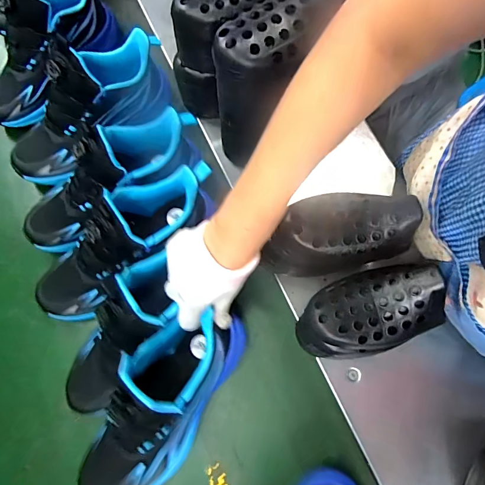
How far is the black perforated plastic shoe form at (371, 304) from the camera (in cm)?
38.9
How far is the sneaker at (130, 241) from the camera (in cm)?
45.5
